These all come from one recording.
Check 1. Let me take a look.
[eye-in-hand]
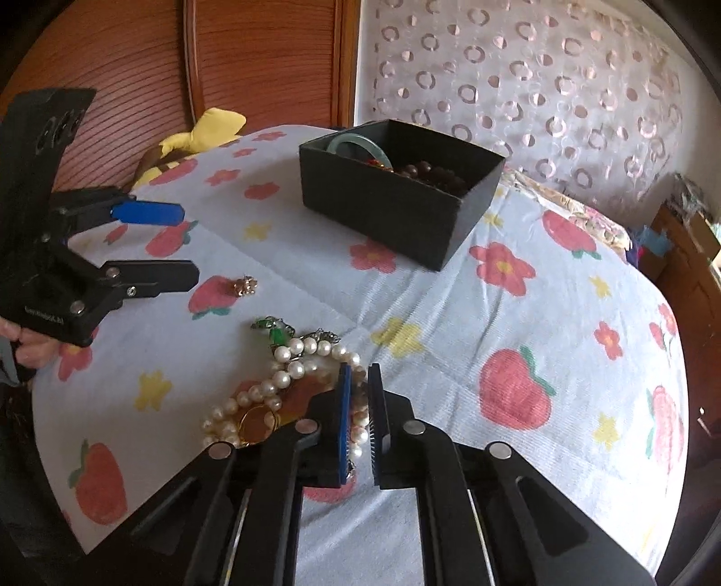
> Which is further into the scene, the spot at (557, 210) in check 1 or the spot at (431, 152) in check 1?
The spot at (557, 210) in check 1.
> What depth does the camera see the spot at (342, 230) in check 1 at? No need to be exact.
20 cm.
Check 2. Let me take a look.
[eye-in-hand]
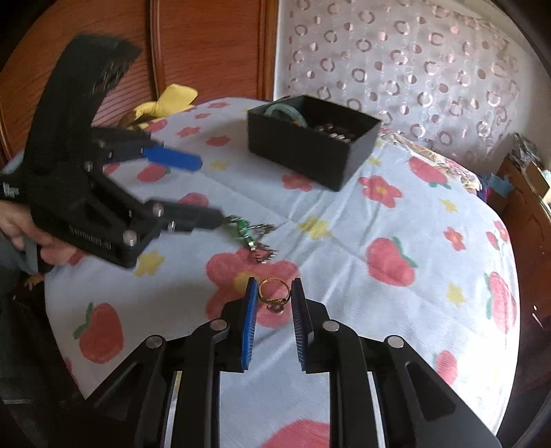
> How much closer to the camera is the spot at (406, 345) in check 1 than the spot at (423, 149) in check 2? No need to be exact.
83 cm.
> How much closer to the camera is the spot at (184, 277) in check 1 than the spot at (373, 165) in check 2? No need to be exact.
13 cm.
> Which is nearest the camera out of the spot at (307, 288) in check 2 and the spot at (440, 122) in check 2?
The spot at (307, 288) in check 2.
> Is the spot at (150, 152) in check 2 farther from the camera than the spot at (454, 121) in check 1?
No.
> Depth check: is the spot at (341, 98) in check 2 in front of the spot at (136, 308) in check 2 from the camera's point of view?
No.
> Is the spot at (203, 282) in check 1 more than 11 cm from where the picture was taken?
Yes.
